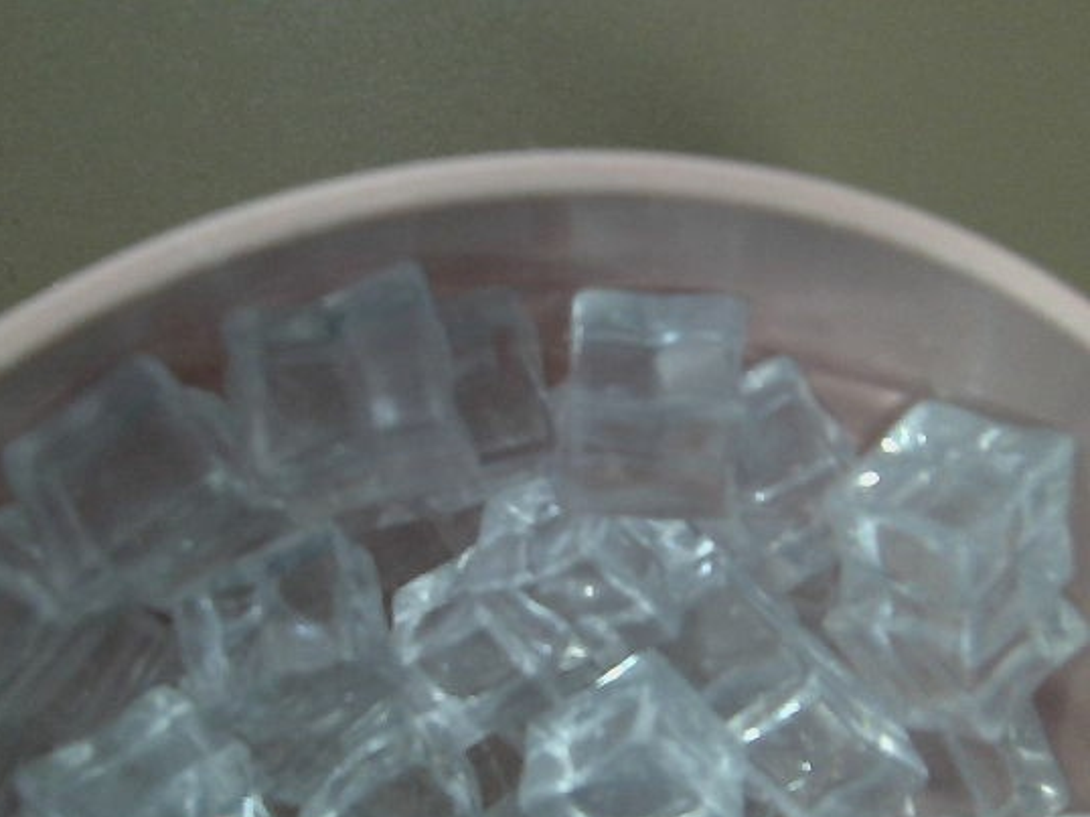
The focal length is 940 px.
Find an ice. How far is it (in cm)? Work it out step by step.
Position in the image: (651, 414)
Opposite edges: (643, 513), (661, 297)
Span in pixels = sqrt((661 - 643)**2 + (513 - 297)**2) = 217 px
True span ~ 2.9 cm
Depth = focal length * true span / span in pixels = 940 * 2.9 / 217 = 12.6 cm
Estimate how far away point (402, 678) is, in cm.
13.8
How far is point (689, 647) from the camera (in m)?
0.132
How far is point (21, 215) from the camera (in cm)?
16.7
